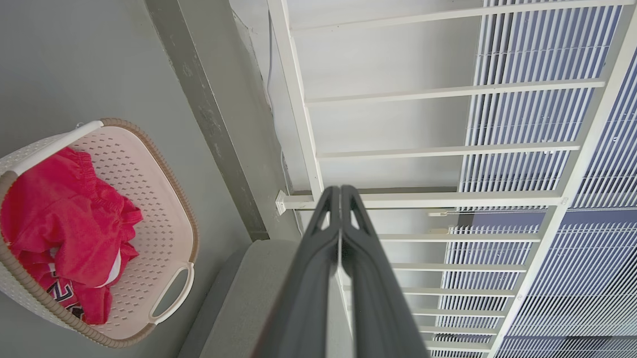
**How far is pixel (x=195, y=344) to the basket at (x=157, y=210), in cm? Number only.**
30.9

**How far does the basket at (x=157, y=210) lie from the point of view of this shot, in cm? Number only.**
49.5

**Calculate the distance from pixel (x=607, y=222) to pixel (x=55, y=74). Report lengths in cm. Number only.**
168.3

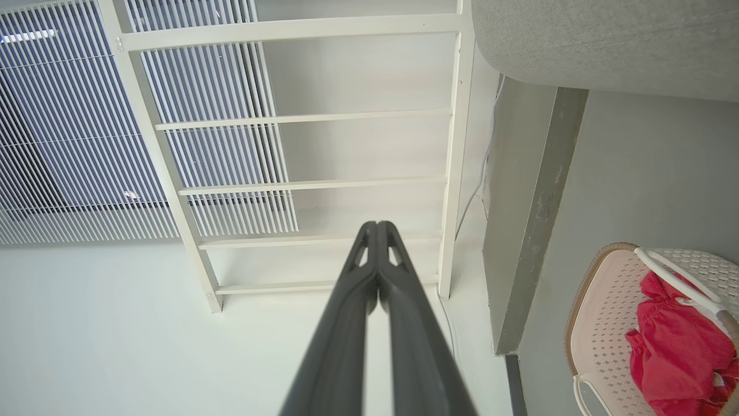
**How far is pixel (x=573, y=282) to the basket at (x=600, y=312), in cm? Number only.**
22.7

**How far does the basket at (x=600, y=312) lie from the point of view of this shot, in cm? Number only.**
47.6

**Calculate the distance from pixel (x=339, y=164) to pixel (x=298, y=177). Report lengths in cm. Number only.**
17.1

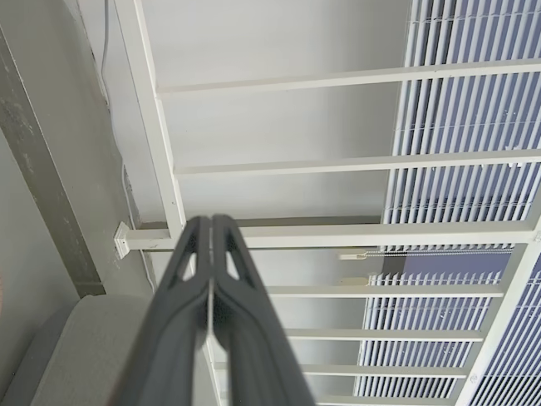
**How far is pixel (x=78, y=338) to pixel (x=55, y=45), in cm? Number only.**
55.8

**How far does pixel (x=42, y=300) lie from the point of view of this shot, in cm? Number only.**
75.9

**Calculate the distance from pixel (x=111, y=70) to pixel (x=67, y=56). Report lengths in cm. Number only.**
18.5

